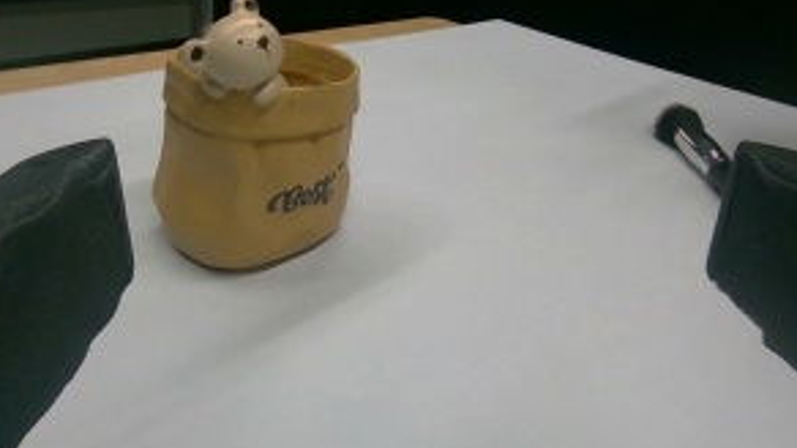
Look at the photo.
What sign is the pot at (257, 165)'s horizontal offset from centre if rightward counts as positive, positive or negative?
Negative

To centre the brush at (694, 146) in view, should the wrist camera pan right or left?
Right

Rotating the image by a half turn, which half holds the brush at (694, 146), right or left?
Left

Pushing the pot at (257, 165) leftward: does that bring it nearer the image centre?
No

